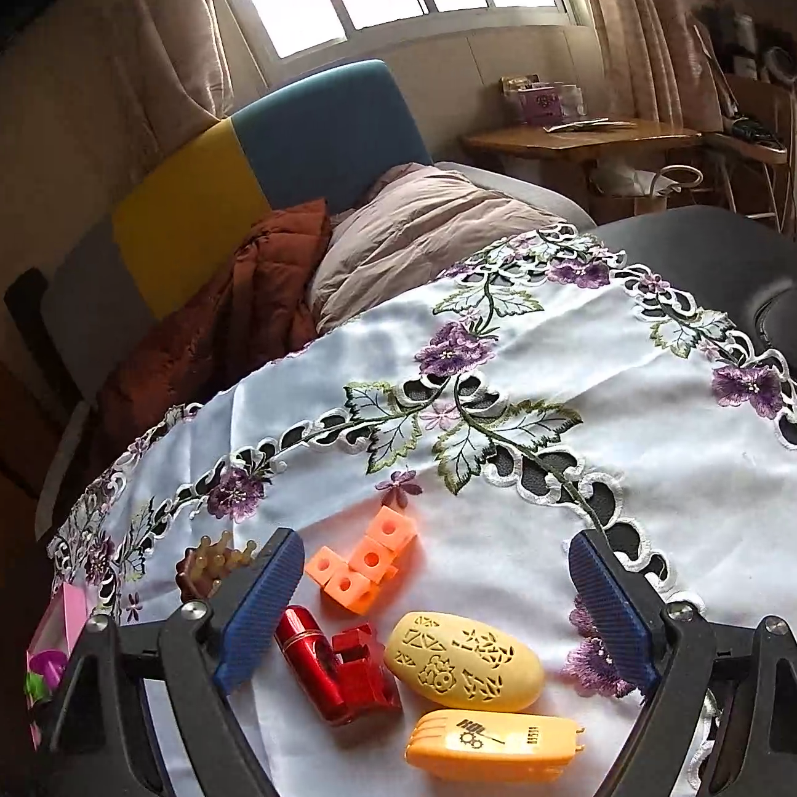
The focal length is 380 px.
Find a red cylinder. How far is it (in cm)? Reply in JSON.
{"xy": [303, 642], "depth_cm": 16.3}
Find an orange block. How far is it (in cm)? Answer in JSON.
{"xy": [392, 528], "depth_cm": 19.9}
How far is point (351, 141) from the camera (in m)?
0.637
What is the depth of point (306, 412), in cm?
30.4
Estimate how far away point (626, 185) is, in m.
0.677
